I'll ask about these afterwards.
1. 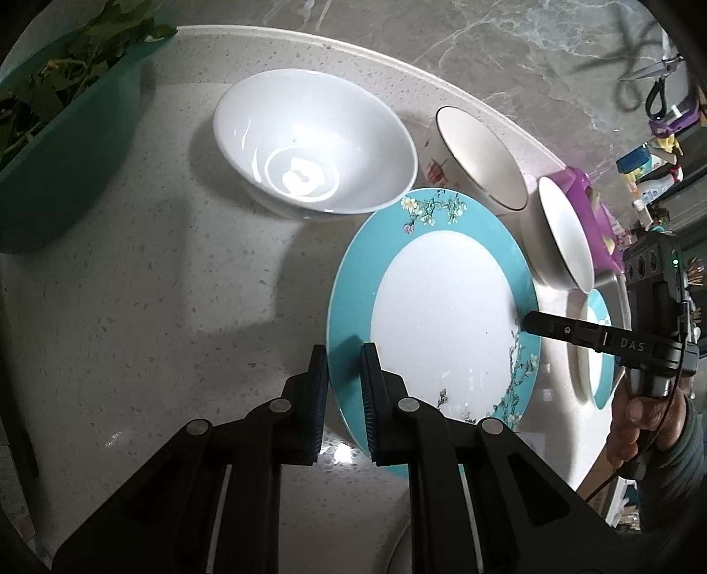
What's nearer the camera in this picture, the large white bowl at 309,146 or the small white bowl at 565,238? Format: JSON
{"estimate": "large white bowl"}
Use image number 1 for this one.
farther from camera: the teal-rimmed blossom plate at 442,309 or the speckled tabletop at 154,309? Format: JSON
{"estimate": "teal-rimmed blossom plate"}
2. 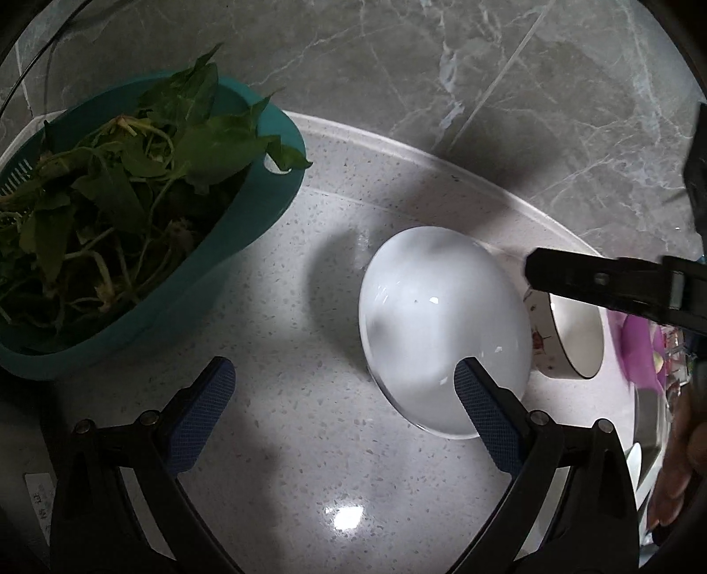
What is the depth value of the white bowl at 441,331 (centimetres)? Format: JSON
{"estimate_cm": 27.3}
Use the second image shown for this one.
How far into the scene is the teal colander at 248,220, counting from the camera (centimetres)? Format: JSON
{"estimate_cm": 13.7}
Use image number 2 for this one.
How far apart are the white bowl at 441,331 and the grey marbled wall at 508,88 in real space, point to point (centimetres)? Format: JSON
{"estimate_cm": 27.2}
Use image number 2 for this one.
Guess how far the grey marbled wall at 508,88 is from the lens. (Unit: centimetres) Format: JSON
{"estimate_cm": 18.3}
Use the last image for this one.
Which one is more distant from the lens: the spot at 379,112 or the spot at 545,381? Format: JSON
{"estimate": "spot at 545,381"}
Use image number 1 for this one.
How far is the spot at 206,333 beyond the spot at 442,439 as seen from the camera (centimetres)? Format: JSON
{"estimate_cm": 10.8}
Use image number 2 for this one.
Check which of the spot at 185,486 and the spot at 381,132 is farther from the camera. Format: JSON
{"estimate": "spot at 381,132"}
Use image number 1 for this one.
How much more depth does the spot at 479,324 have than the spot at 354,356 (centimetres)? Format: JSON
{"estimate_cm": 8.2}
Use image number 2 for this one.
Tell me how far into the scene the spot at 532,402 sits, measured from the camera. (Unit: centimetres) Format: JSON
{"estimate_cm": 29.9}
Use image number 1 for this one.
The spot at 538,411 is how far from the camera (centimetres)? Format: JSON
{"estimate_cm": 28.5}
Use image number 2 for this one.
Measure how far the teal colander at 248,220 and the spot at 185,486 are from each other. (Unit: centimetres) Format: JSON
{"estimate_cm": 23.9}
